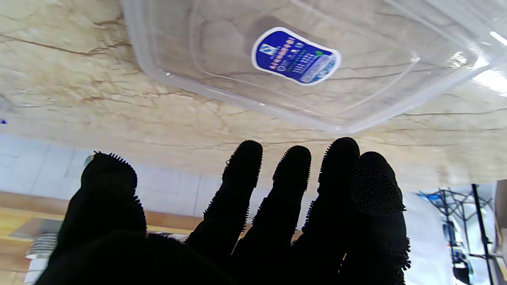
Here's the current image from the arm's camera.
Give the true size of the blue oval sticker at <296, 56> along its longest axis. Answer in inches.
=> 2.4
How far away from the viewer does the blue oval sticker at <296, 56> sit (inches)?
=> 5.9
